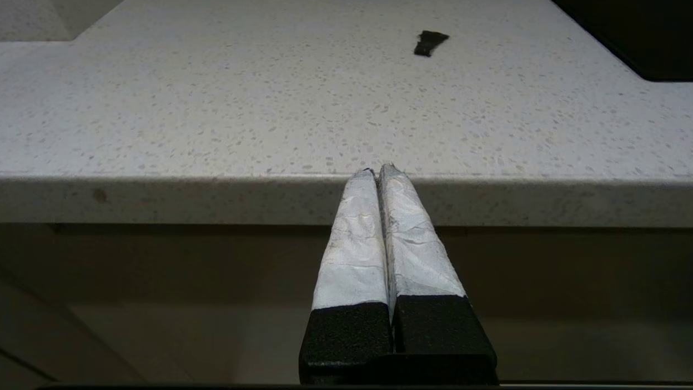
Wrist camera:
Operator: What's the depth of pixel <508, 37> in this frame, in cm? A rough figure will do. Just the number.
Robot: 30
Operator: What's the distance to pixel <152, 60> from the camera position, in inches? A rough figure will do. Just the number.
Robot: 11
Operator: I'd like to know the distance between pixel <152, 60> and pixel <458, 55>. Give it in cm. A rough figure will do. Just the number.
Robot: 24
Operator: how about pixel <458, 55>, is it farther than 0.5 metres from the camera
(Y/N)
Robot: N
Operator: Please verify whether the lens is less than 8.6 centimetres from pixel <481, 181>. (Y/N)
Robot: N
